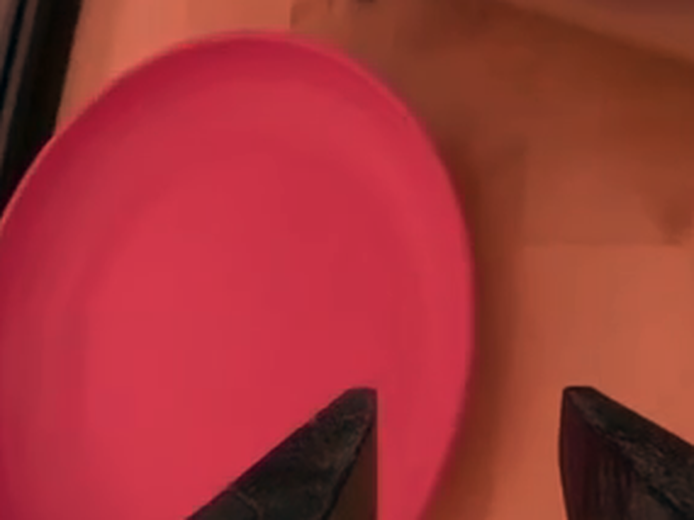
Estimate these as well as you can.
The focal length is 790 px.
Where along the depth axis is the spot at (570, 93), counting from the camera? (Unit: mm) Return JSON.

{"value_mm": 221}

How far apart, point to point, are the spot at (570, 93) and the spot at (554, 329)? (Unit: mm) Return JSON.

{"value_mm": 68}

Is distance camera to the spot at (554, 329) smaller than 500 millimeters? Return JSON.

{"value": true}

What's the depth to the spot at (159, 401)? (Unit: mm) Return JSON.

{"value_mm": 265}

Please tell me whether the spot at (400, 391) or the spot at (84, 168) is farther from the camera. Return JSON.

{"value": "spot at (84, 168)"}

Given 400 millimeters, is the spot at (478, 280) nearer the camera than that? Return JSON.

{"value": true}

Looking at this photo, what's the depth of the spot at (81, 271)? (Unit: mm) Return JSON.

{"value_mm": 294}

